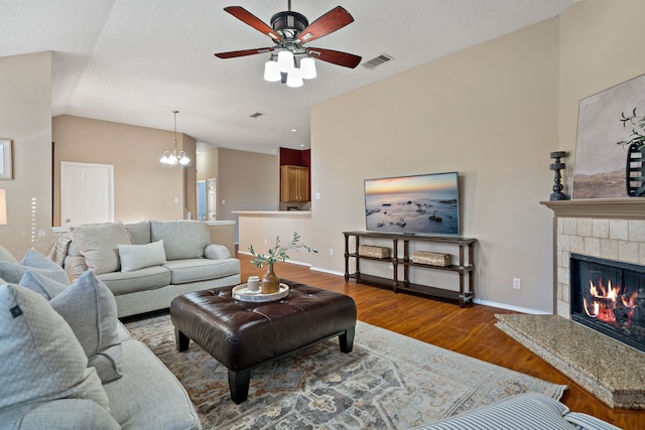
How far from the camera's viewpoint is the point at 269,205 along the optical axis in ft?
33.9

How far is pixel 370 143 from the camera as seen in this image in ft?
15.6

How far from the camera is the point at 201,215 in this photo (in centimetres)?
1044

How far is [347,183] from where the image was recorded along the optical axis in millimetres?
5121

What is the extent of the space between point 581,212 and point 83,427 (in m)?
3.38

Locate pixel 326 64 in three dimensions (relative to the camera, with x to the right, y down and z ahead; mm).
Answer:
(45, -1896, 4020)

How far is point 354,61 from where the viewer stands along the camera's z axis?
9.02ft

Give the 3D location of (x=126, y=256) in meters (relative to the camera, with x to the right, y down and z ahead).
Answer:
(-1.99, 0.42, 3.24)

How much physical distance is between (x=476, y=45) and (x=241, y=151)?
7.43 metres

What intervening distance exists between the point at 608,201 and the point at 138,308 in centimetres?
412

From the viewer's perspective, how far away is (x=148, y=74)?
13.7 feet

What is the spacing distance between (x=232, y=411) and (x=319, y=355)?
0.79m

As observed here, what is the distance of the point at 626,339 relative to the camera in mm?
2291

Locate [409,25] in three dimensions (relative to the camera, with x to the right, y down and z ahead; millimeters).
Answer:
(868, -1888, 3172)

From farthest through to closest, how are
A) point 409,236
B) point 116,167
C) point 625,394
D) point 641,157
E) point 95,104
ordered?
point 116,167 > point 95,104 > point 409,236 > point 641,157 > point 625,394

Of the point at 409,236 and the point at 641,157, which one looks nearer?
the point at 641,157

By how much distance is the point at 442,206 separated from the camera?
151 inches

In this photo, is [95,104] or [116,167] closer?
[95,104]

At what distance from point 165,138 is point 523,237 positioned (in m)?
7.12

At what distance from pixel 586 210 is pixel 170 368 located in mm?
3409

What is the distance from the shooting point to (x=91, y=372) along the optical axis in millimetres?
917

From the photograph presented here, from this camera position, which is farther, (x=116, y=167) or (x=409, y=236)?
(x=116, y=167)

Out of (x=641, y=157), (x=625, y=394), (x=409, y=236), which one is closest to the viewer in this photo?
(x=625, y=394)
